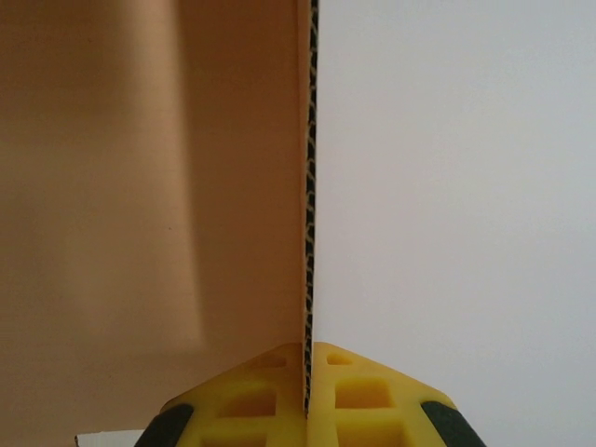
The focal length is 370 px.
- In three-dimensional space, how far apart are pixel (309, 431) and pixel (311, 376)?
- 0.016 m
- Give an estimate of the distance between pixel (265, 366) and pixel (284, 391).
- 0.010 m
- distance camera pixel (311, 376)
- 0.072 m
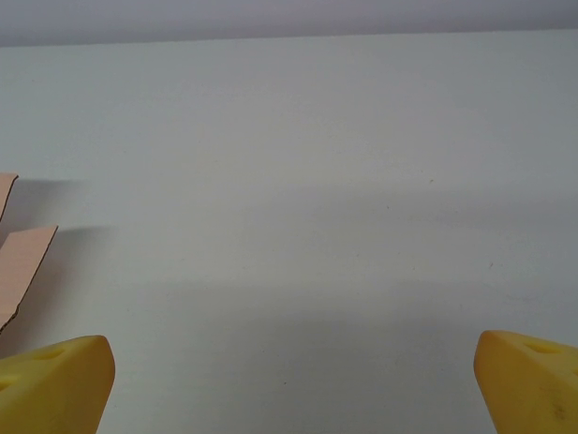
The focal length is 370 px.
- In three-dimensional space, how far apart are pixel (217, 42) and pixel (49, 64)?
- 0.176 m
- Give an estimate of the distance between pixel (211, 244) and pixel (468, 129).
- 0.202 m
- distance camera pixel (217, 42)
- 0.389 m
